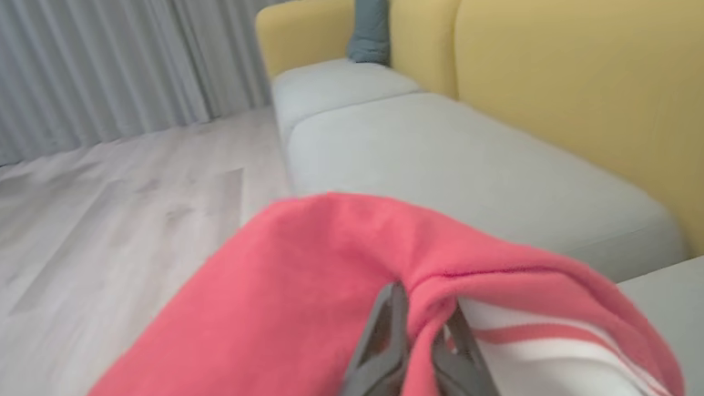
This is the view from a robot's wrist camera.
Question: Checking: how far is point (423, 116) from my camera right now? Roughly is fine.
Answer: 127 cm

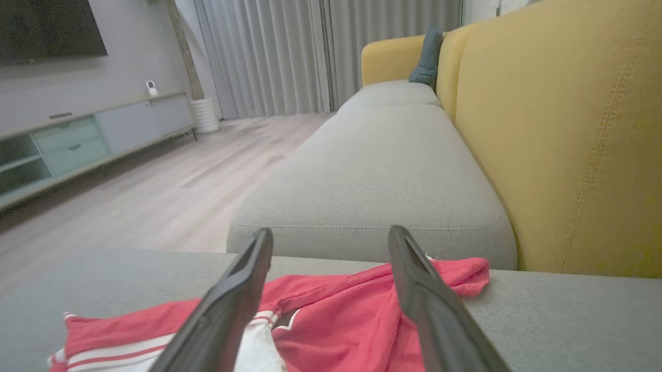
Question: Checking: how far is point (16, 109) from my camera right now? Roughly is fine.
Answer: 180 cm

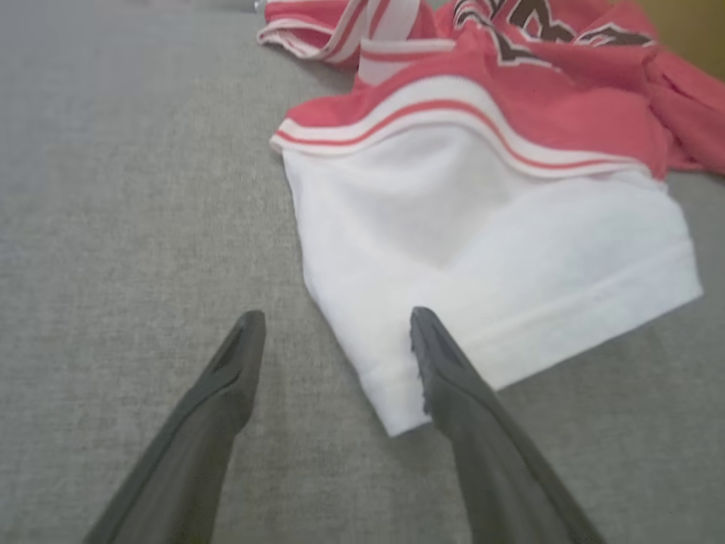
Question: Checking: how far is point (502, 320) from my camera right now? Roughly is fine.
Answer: 11 cm

